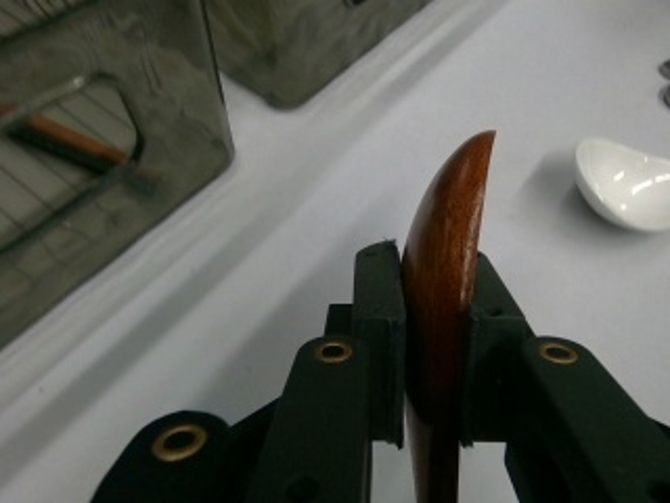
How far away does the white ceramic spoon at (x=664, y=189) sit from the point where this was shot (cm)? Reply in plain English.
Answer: 16.8 centimetres, roughly.
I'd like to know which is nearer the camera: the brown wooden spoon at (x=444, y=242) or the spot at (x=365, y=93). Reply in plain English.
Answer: The brown wooden spoon at (x=444, y=242), by the look of it.
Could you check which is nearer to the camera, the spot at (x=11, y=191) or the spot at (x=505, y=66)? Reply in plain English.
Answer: the spot at (x=11, y=191)
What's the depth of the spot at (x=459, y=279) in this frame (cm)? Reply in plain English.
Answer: Somewhere near 7.8 centimetres.
